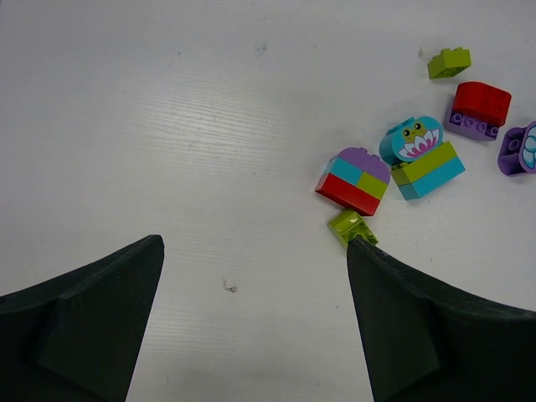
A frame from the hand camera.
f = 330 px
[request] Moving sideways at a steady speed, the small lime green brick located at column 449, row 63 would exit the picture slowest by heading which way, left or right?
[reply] left
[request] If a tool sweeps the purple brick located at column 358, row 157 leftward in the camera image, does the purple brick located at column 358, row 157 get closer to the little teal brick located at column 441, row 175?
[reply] no
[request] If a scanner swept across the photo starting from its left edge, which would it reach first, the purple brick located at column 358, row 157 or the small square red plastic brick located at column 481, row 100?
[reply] the purple brick
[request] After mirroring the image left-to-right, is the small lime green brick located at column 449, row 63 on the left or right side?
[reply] left
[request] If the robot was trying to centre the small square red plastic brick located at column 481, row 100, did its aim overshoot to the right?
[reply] no
